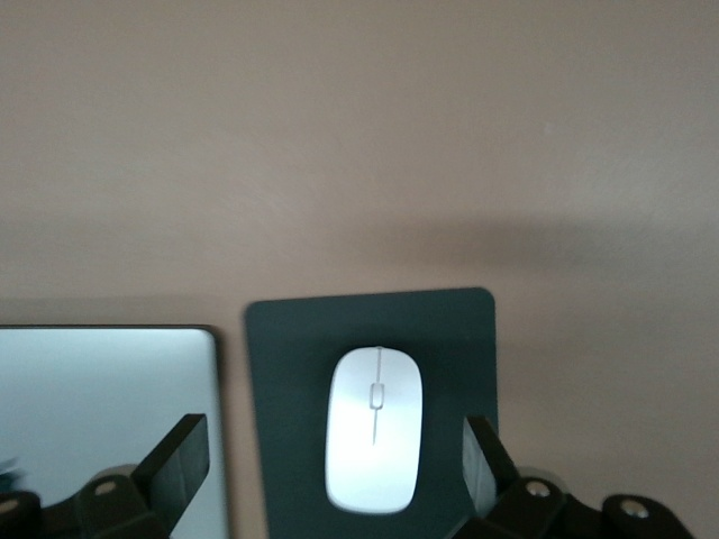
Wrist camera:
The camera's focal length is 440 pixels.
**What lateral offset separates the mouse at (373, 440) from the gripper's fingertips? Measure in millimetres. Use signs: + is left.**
-17

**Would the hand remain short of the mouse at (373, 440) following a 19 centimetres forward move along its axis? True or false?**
False

